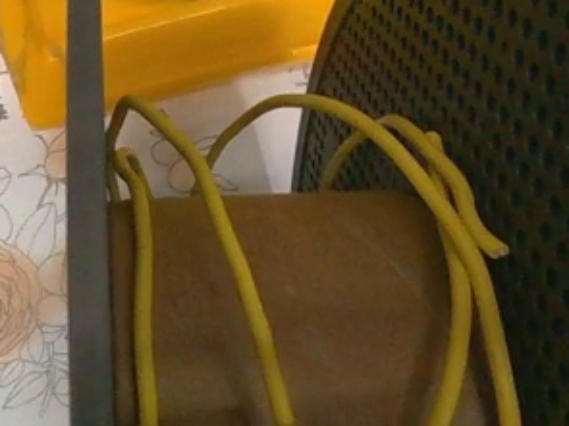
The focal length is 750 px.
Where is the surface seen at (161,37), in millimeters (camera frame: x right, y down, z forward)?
(-35, -50, 213)

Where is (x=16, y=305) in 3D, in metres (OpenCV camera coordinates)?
(-0.089, 0.031, 0.239)

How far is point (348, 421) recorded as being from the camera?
11.3 centimetres

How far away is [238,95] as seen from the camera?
0.26 meters

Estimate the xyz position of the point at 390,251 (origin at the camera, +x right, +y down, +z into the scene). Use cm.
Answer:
(1.7, 0.6, 13.0)

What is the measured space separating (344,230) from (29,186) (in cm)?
14.6

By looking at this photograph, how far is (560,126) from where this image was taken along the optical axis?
0.11 m

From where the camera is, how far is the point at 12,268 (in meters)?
0.24

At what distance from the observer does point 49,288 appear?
0.794 ft

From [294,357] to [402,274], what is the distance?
2.4cm

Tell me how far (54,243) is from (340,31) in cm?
12.1

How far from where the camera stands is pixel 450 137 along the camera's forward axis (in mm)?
138

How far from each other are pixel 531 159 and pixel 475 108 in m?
0.02

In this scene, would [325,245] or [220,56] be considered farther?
[220,56]

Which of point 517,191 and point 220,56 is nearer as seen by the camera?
point 517,191

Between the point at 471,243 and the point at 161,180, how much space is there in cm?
14.9

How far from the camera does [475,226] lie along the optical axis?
126 mm

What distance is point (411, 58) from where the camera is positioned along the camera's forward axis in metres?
0.15

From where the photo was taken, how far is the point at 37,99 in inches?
8.12
